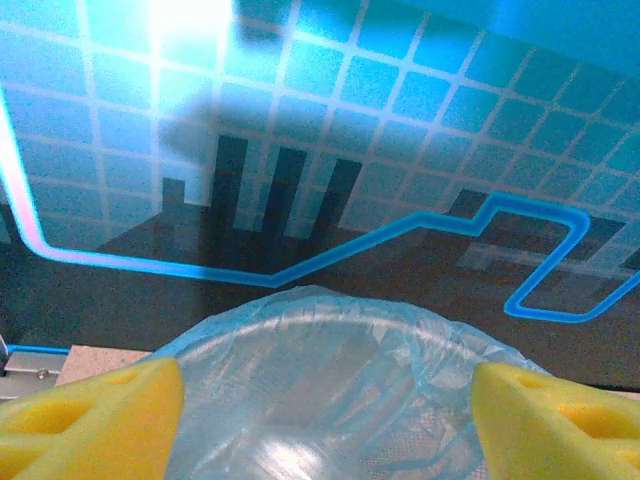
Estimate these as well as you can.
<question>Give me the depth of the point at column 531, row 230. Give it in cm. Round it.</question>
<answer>About 35 cm from the camera.</answer>
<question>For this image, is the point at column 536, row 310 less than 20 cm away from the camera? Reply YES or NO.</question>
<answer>NO</answer>
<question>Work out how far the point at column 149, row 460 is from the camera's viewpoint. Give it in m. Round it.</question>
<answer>Its depth is about 0.08 m.</answer>
